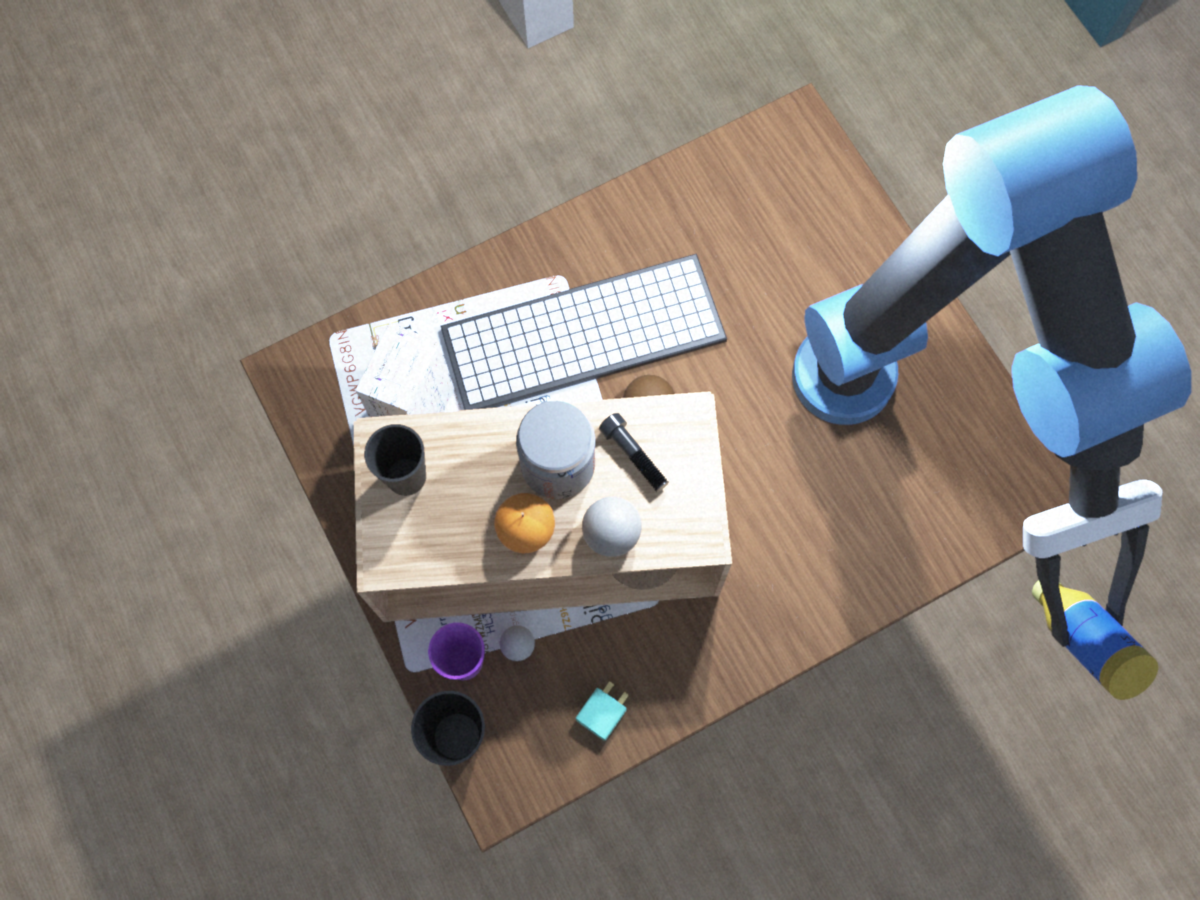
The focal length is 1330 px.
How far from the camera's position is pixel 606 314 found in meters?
1.77

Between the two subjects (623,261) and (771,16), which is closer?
(623,261)

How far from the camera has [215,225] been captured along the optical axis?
2.86m

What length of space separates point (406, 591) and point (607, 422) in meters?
0.36

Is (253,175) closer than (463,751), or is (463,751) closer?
(463,751)

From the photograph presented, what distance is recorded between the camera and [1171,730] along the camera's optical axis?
2523 millimetres

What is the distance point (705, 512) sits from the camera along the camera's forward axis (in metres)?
1.51

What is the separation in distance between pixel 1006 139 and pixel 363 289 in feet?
6.44

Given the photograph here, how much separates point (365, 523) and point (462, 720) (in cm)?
28.6

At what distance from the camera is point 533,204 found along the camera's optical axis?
9.417ft

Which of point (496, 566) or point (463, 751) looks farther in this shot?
point (463, 751)

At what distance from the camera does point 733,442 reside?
1.73 m

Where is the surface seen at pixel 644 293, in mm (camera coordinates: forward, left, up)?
(1775, -59, 208)

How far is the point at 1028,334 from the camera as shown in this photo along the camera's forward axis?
2771 mm

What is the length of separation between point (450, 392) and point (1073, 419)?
33.55 inches

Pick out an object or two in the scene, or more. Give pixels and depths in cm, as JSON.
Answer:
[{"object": "cup", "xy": [397, 458], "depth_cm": 152.2}, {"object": "keyboard", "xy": [582, 334], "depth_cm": 175.8}]

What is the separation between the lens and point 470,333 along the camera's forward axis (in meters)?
1.76

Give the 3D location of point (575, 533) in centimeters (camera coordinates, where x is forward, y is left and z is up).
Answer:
(150.5, 2.8, -9.4)
